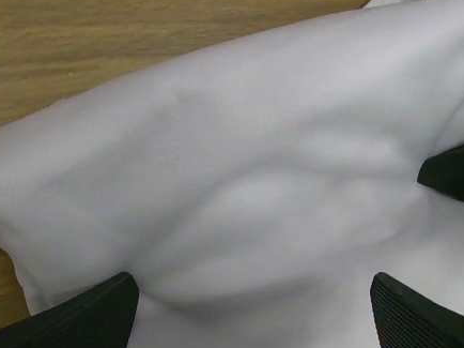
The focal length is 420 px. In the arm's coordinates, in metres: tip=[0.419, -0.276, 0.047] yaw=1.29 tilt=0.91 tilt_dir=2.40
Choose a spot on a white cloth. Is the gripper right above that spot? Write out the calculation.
White cloth: pixel (240, 174)
Going straight down, the gripper lands at: (237, 277)
Error right in the image: about -0.004 m
Error up in the image: about 0.038 m
Image right, in the arm's axes = (cos(yaw), sin(yaw)) = (cos(1.29), sin(1.29)) = (0.277, 0.961)
Image up, in the arm's axes = (-sin(yaw), cos(yaw)) = (-0.961, 0.277)
Move = error right * image right + error up * image up = -0.004 * (0.277, 0.961) + 0.038 * (-0.961, 0.277) = (-0.038, 0.007) m
Target = tip + move = (0.419, -0.276) + (-0.038, 0.007) = (0.381, -0.269) m
Length of the move = sqrt((-0.038)^2 + 0.007^2) = 0.039 m
Lined up (within 0.02 m)? 0.039 >= 0.02, so no
